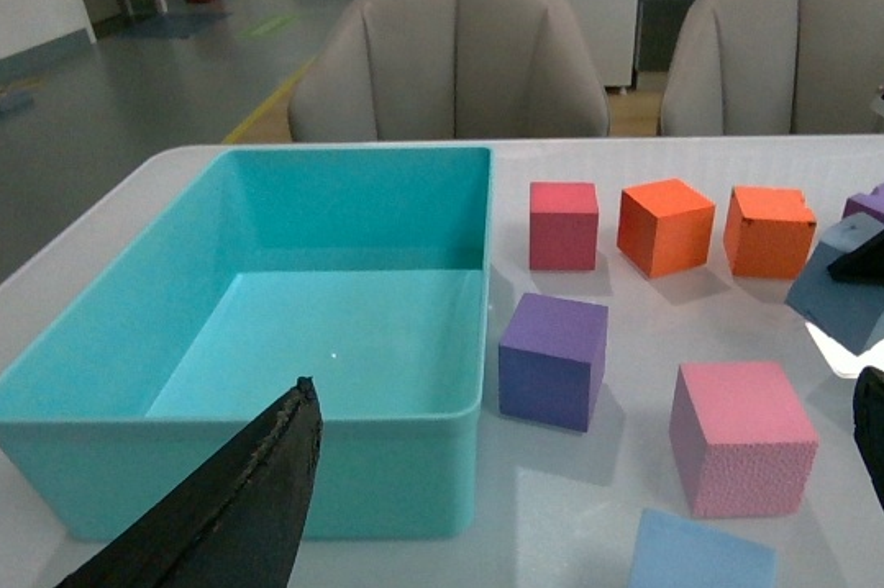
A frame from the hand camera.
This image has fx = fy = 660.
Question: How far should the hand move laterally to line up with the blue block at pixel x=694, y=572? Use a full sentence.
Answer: In the left-right direction, the blue block at pixel x=694, y=572 is displaced from the claw by 69 millimetres to the right.

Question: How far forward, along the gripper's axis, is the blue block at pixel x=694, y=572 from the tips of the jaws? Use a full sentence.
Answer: Measured along the approach axis, the fingertips are short of the blue block at pixel x=694, y=572 by 89 millimetres.

